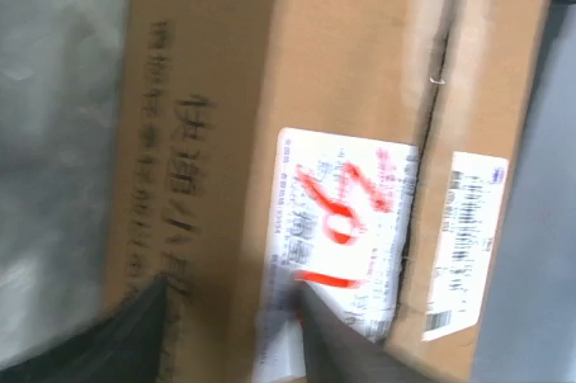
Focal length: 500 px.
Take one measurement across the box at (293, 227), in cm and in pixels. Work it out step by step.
Real size ≈ 13.4 cm
Endpoints: (115, 213), (456, 241)
Size in pixels = √((456 - 115)² + (241 - 213)²) = 342 px
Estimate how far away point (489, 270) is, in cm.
22.2
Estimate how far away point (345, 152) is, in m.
0.146
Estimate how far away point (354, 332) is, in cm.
10.1
